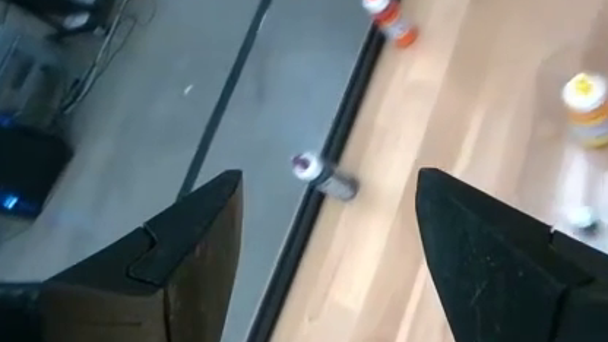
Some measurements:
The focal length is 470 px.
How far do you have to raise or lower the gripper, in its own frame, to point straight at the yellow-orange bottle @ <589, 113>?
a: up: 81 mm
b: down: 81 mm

b

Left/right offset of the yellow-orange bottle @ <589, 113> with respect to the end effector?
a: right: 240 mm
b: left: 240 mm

a

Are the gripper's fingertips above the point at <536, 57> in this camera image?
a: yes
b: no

b

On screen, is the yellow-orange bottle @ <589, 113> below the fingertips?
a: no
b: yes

a

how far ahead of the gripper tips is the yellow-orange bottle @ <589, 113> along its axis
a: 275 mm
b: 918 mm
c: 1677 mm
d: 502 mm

a

